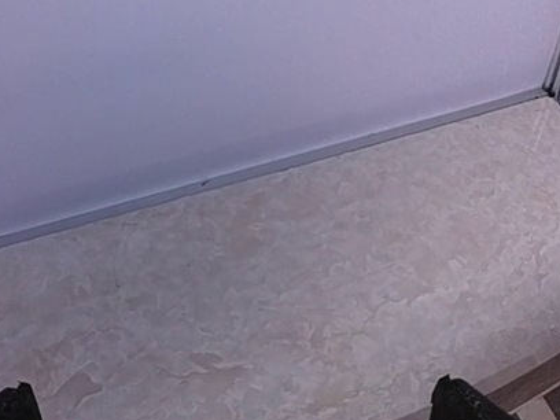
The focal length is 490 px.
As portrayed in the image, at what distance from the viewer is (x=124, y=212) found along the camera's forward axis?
528 mm

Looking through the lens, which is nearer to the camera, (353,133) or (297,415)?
(297,415)

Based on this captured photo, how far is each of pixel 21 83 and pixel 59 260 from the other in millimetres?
185

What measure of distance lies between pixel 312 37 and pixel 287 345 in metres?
0.326

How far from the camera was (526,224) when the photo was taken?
51.9 centimetres

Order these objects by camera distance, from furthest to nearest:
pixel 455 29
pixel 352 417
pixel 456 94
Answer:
pixel 456 94, pixel 455 29, pixel 352 417

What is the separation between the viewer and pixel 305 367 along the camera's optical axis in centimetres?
39.7

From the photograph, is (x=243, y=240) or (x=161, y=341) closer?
(x=161, y=341)

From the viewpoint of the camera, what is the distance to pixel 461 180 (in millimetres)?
568

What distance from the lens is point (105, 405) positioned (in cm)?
36.1

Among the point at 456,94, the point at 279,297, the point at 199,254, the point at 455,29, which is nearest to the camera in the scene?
the point at 279,297

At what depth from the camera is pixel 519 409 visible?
1.114ft

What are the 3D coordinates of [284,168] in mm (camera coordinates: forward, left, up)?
(591, -6, 51)

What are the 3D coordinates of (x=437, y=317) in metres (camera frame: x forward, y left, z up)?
(0.433, -0.148, -0.101)

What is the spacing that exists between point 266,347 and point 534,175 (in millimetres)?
418

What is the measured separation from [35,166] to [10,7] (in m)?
0.181

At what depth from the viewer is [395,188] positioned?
55.5cm

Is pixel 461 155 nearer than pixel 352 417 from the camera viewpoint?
No

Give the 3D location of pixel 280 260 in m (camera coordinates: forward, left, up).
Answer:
(0.479, -0.001, -0.049)

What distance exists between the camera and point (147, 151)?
1.724 feet

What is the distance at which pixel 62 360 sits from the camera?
0.386 metres

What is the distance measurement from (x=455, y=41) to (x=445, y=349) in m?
0.417
